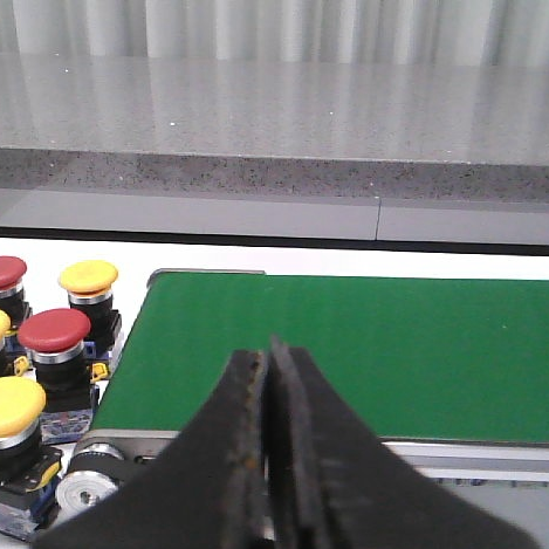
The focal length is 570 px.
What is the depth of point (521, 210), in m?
0.560
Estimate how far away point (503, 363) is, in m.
0.308
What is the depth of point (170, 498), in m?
0.066
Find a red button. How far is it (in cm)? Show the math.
Position in the image: (55, 330)
Endpoints: (19, 330), (89, 330)
Apparent size = 89 − 19 = 70 px
True size ≈ 3.7 cm
Distance = focal length × true size / apparent size = 570 × 3.7 / 70 = 30.1 cm
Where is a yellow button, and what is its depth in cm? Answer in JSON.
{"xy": [0, 409], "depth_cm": 26.6}
